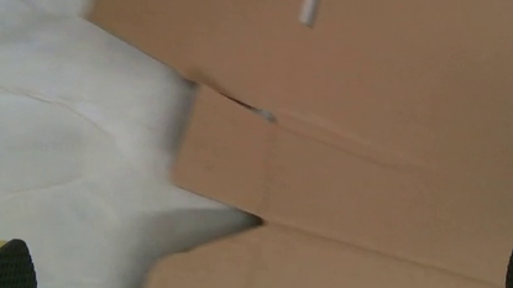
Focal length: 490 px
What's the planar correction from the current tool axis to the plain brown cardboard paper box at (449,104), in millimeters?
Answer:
109mm to the right, 66mm down
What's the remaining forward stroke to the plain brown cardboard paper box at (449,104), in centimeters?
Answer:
18.5cm
